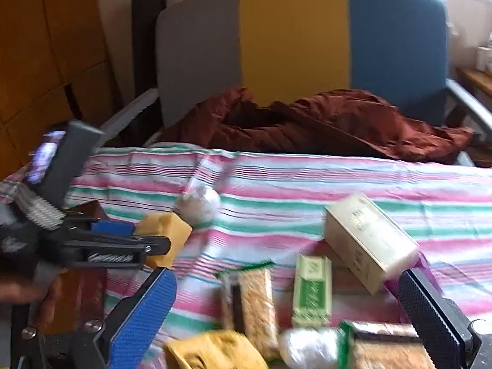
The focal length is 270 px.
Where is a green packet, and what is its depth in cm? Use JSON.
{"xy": [312, 291], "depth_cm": 22.9}
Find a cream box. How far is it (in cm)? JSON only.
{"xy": [370, 241], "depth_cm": 24.6}
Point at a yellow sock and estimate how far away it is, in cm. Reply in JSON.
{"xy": [219, 368], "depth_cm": 14.1}
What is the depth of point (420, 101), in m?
0.819
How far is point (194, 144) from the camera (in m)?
0.565
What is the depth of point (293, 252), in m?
0.297
